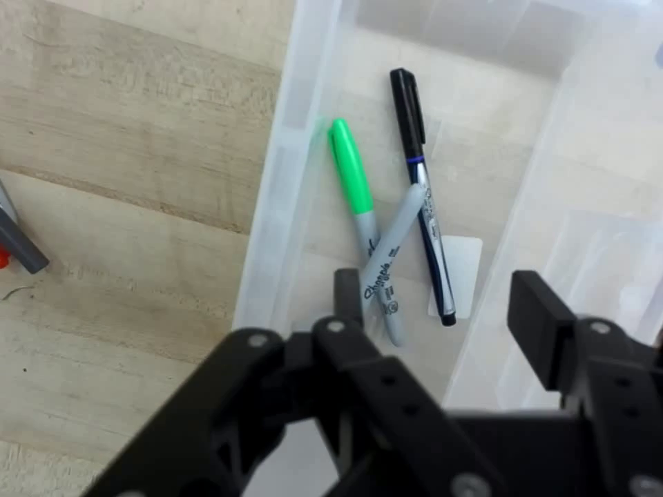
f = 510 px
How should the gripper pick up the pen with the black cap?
Close the jaws across the middle of its barrel, clear of the neighbouring markers, and lift it gently straight up.
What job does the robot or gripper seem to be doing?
Moving pens and markers into or out of a container
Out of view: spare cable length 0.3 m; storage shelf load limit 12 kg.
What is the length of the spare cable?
0.3 m
Camera distance of the worktop at [128, 304]? Give it in m. Answer in a sentence.
The worktop at [128, 304] lies at roughly 0.31m from the camera.
I need to know: is the plastic box at [283, 159] nearer the camera than the grey marker at [393, 238] is?
Yes.
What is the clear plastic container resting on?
The clear plastic container is resting on a light wooden surface.
